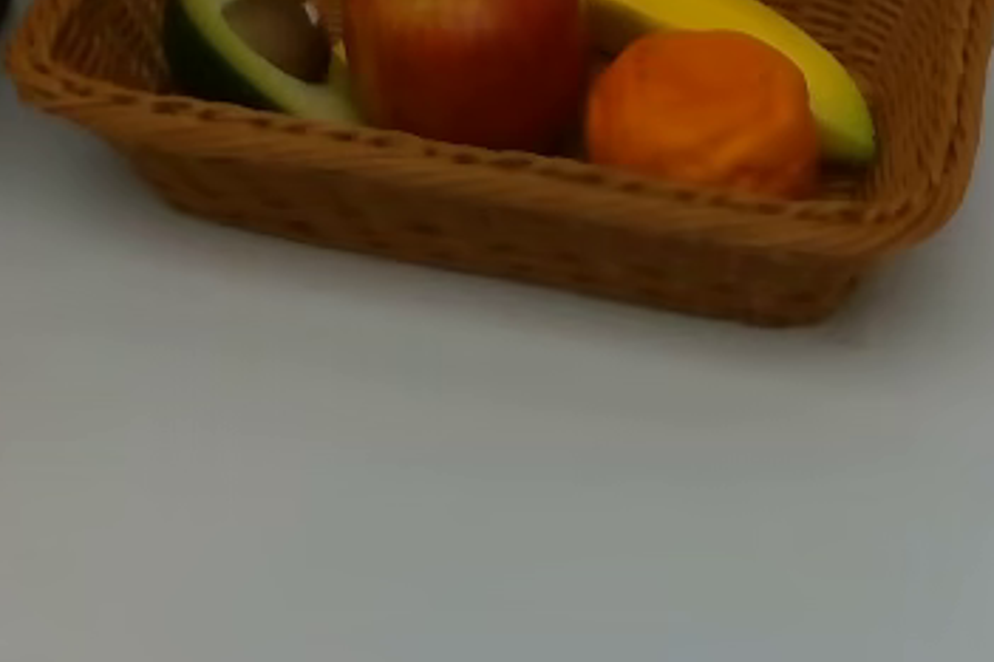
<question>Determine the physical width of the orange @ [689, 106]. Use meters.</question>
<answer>Roughly 0.071 m</answer>
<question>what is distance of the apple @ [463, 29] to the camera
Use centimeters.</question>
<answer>Roughly 52.5 cm</answer>
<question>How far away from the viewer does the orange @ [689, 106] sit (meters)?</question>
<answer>Roughly 0.526 m</answer>
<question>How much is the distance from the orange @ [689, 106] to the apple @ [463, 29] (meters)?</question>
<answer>Roughly 0.073 m</answer>
